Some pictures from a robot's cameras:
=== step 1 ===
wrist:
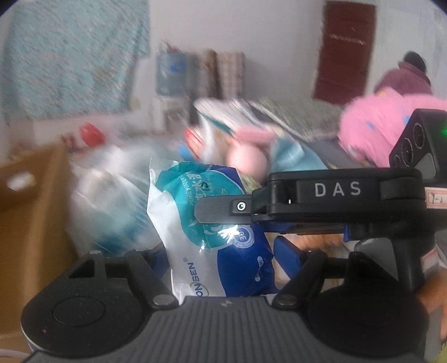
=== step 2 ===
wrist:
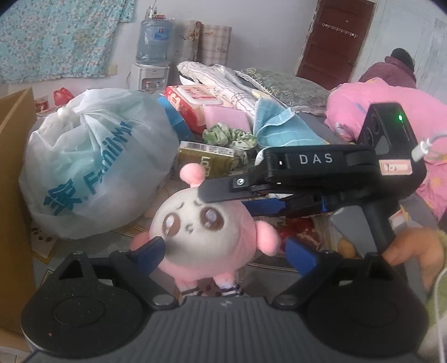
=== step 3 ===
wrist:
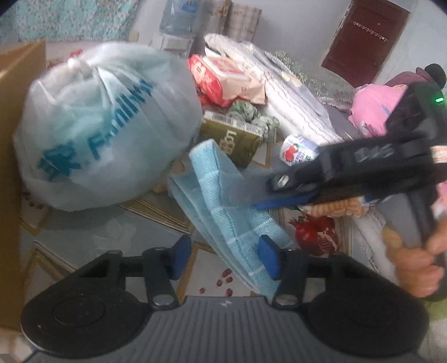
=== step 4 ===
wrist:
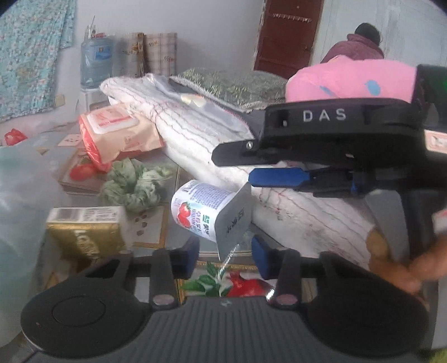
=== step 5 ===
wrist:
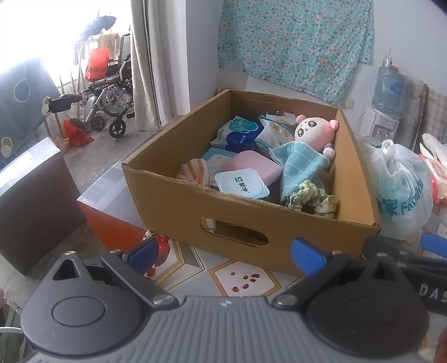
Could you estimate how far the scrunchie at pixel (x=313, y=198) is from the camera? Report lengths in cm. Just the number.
27.7

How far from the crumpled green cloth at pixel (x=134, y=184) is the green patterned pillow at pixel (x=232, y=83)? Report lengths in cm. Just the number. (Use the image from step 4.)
42.8

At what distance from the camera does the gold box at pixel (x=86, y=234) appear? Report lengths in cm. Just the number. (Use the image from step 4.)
14.1

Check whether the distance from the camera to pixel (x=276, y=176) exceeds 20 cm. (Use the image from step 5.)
yes

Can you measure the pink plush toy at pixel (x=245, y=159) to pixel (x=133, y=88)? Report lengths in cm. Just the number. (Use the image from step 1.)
163.2

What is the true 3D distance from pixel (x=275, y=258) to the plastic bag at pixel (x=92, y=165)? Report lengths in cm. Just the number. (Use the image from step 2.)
21.9

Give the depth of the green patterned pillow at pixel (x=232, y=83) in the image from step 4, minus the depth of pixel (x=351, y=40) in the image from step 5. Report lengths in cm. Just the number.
-62.2

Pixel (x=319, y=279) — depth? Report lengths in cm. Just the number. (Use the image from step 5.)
7.0

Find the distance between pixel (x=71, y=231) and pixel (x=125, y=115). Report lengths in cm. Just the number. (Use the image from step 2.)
14.6

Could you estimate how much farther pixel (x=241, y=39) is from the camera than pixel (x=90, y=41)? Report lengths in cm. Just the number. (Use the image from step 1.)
56.7

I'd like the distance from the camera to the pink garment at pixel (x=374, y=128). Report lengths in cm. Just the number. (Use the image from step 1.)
51.9

